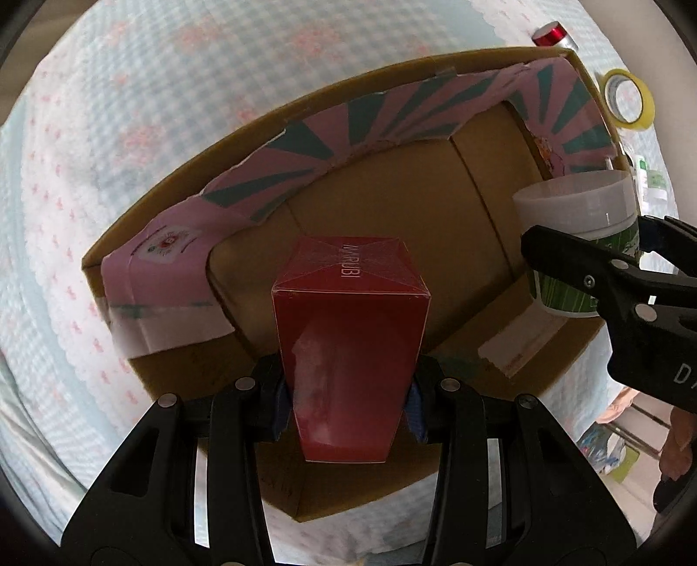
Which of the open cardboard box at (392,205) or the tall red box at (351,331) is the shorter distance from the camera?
The tall red box.

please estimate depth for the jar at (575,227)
0.075 m.

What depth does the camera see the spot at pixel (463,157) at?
0.184 m.

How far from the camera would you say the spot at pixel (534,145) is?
0.186 m.

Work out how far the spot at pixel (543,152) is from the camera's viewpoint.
0.181 m.

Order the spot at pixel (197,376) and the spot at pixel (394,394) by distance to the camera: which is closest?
The spot at pixel (394,394).

